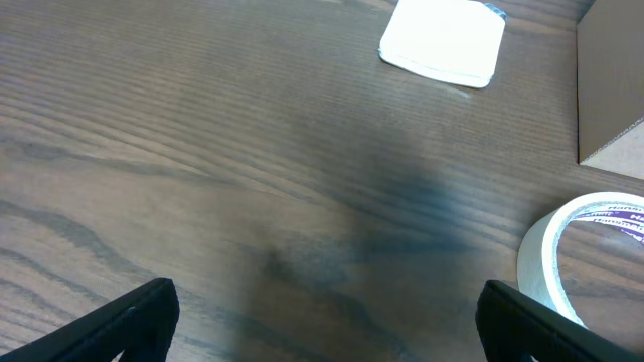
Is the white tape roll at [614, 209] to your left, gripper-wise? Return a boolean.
False
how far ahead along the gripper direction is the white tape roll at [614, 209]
7.6 centimetres
